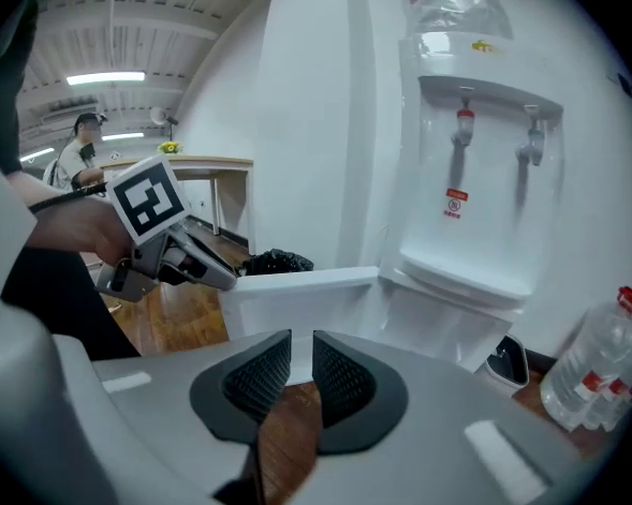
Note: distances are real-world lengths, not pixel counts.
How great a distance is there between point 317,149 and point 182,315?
2.886 feet

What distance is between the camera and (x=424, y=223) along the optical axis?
0.780 ft

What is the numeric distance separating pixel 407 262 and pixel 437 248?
0.060m

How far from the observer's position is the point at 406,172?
21.4cm

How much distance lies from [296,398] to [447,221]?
55.3cm

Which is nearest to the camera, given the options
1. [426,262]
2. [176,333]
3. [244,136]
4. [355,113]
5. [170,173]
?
[170,173]

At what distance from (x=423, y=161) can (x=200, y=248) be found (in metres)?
0.355

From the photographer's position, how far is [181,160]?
2.271 feet

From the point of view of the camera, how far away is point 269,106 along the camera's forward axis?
1.784ft

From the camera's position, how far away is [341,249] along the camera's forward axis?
0.562 m

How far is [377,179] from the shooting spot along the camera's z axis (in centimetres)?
60.9

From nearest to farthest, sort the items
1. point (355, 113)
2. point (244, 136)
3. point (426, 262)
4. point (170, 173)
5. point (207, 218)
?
point (170, 173) < point (426, 262) < point (355, 113) < point (244, 136) < point (207, 218)

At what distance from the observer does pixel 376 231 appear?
2.211ft

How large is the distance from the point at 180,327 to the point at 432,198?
0.900m

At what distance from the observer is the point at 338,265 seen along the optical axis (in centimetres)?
57.8

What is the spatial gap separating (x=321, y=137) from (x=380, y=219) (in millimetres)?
390

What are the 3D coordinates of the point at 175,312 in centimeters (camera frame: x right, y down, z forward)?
(-65.4, 28.4, 57.7)

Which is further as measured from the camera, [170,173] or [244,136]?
[244,136]

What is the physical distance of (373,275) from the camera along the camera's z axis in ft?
0.970

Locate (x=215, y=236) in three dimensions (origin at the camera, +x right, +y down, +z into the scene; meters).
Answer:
(-1.133, -0.183, 1.624)

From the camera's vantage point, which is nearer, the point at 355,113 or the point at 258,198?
the point at 355,113

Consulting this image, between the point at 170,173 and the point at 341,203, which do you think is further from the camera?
the point at 341,203

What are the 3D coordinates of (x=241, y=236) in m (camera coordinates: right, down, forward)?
(-0.685, -0.150, 1.405)
